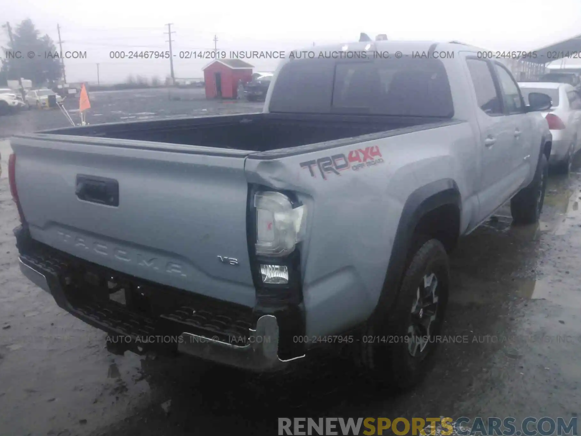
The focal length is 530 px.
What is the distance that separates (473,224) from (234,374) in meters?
2.10

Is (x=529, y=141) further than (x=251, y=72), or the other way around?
(x=251, y=72)

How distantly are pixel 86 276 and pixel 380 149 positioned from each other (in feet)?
5.45

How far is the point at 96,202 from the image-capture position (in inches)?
102

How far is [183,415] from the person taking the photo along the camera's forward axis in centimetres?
290

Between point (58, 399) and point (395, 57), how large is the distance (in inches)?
129

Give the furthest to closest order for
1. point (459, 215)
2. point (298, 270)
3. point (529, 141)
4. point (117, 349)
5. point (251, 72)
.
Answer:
point (251, 72) > point (529, 141) > point (459, 215) > point (117, 349) > point (298, 270)

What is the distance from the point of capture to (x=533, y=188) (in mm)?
5931

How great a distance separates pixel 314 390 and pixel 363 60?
2568 millimetres

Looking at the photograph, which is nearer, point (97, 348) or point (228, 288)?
point (228, 288)

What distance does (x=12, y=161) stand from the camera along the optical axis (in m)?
3.07

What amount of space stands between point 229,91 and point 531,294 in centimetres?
3466

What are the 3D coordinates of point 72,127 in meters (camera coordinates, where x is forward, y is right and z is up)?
(3.68, -1.53, 0.63)

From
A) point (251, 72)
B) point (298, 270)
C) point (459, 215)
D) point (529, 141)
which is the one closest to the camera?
point (298, 270)

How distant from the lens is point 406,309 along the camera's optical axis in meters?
2.79

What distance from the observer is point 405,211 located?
2691 mm

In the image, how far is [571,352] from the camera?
3533mm

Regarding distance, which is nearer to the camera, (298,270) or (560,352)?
(298,270)

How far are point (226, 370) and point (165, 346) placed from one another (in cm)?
103

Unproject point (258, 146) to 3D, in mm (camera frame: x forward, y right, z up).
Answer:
(4644, -283, 629)

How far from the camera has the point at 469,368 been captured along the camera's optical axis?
3341mm

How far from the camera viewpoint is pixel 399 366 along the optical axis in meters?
2.84

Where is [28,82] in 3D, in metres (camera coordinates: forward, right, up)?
(48.83, -24.30, 12.56)
